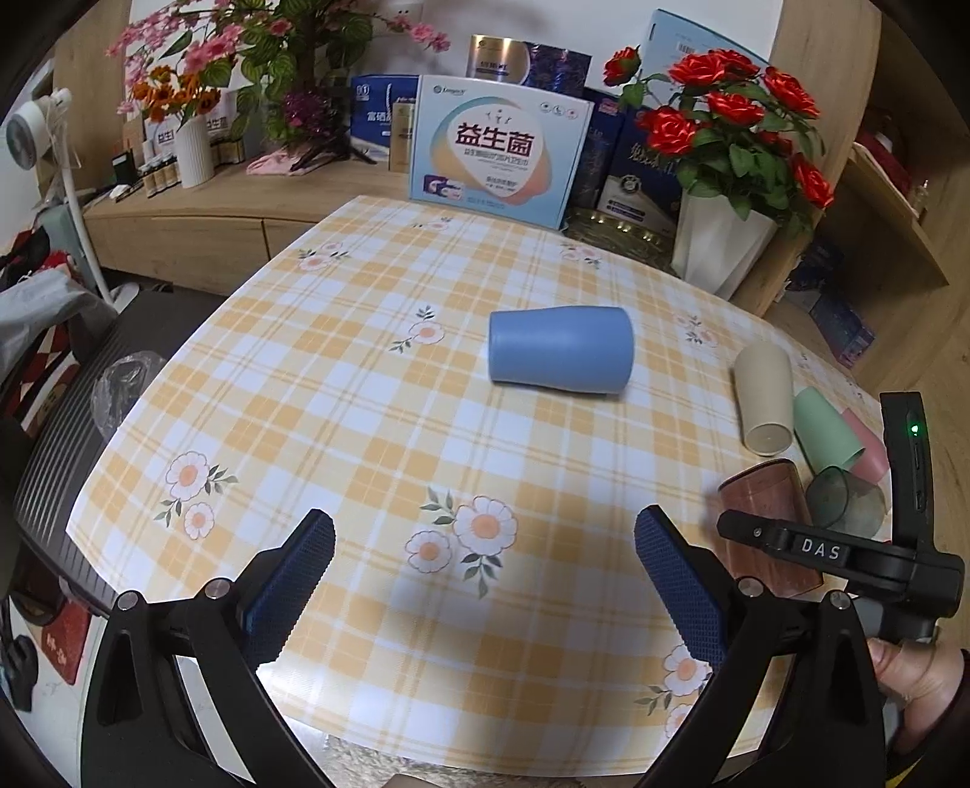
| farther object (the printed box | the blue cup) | The printed box |
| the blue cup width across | 6.5 cm |
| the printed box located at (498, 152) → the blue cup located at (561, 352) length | 43.4 cm |
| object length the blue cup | 10.8 cm |
